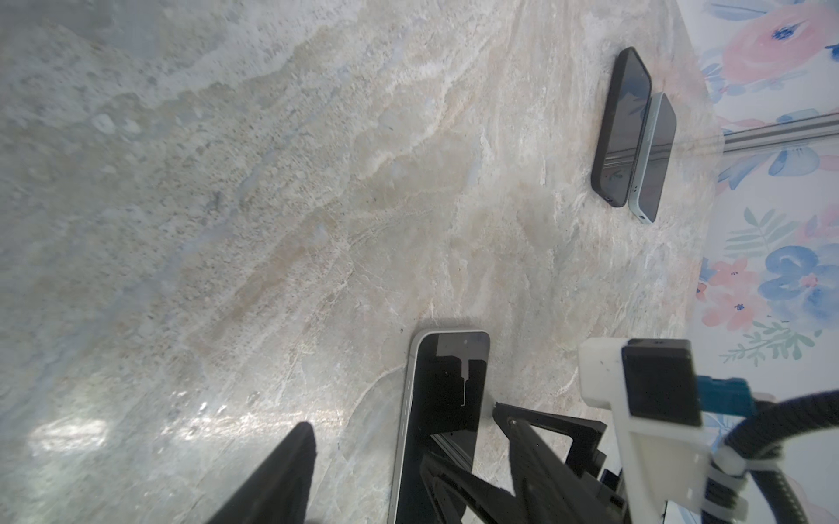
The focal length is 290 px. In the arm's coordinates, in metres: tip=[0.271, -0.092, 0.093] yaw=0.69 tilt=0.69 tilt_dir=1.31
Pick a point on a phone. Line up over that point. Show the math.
Phone: pixel (450, 353)
Where the gripper would land: (324, 353)
Error right in the image ≈ 0.086 m
Error up in the image ≈ -0.015 m
Image right, in the arm's axes = (cos(yaw), sin(yaw)) = (cos(0.69), sin(0.69)) = (0.771, 0.637)
Image up, in the arm's axes = (-sin(yaw), cos(yaw)) = (-0.637, 0.771)
Move = error right · image right + error up · image up = 0.086 · (0.771, 0.637) + (-0.015) · (-0.637, 0.771) = (0.076, 0.043) m
Goal = tip + move = (0.271, -0.092) + (0.076, 0.043) = (0.347, -0.049) m
Length of the move = √(0.076² + 0.043²) = 0.087 m
Lined up before moving (within 0.02 m)? 0.087 ≥ 0.02, so no
